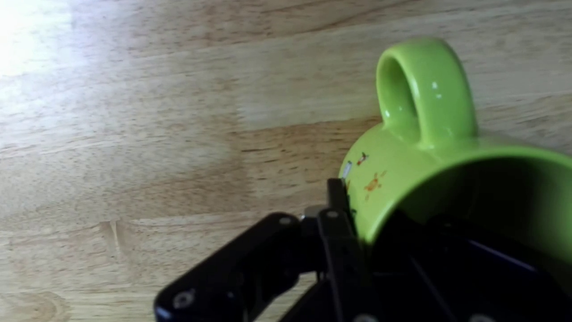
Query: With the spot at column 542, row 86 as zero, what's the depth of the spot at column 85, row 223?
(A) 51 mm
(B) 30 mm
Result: A
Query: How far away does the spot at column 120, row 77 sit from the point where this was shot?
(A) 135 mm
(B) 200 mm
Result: B
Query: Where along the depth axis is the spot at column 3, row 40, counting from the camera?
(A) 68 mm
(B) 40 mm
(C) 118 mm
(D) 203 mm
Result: D
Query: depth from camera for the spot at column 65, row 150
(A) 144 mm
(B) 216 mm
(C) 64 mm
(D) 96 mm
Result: B
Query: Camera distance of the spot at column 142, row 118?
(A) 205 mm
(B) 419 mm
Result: A
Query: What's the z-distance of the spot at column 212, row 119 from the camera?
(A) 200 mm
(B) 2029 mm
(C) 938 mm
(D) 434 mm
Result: A
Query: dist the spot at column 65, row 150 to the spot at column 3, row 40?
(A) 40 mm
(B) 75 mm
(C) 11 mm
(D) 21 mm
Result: B
